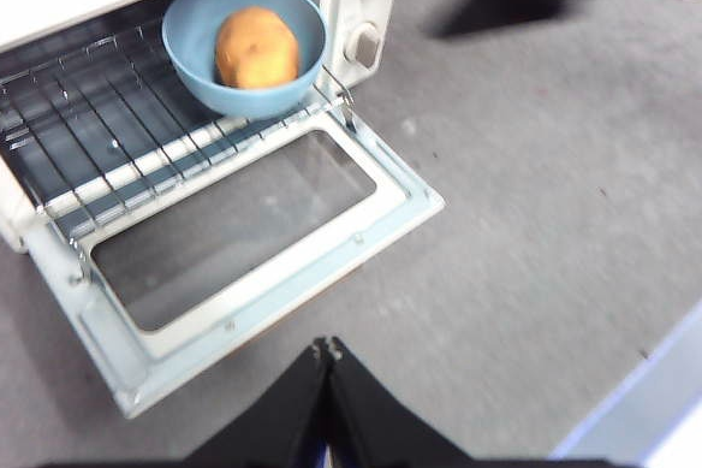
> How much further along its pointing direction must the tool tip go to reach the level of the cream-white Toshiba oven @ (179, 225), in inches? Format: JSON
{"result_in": 13.7}
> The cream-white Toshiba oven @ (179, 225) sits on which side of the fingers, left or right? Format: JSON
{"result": "left"}
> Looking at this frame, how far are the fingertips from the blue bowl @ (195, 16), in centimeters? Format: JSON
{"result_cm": 37.5}
